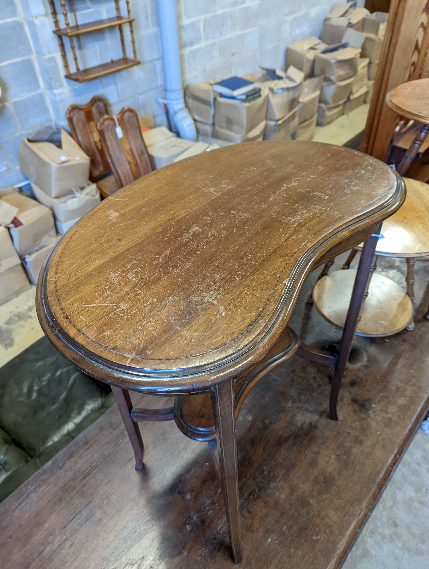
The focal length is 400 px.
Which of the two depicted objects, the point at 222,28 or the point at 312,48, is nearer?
the point at 222,28

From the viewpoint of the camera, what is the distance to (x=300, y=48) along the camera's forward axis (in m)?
4.05

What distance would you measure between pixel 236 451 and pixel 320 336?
3.33 ft

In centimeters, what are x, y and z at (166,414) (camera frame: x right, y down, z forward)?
(-15, 41, 125)

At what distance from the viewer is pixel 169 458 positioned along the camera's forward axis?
1.47 meters

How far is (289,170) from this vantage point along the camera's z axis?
48.7 inches

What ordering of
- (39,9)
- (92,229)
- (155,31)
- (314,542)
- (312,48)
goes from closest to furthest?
(92,229) → (314,542) → (39,9) → (155,31) → (312,48)

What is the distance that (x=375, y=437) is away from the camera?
1503 millimetres

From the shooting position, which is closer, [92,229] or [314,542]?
[92,229]

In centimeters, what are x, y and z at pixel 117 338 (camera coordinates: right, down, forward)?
(-18, 10, 75)

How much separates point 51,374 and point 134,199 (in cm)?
103

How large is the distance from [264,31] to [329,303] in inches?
122

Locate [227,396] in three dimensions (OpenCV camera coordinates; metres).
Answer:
(0.03, 0.23, 0.81)

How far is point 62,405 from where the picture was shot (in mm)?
1660

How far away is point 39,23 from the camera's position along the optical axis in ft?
7.39

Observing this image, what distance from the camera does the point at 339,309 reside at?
190cm

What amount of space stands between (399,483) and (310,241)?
4.10ft

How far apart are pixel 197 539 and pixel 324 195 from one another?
3.72 ft

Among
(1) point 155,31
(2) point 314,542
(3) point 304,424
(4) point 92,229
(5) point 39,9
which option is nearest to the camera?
(4) point 92,229

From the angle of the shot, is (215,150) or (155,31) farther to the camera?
(155,31)

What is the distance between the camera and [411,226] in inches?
68.1

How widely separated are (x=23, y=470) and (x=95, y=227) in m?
0.98

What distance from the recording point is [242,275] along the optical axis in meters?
0.87
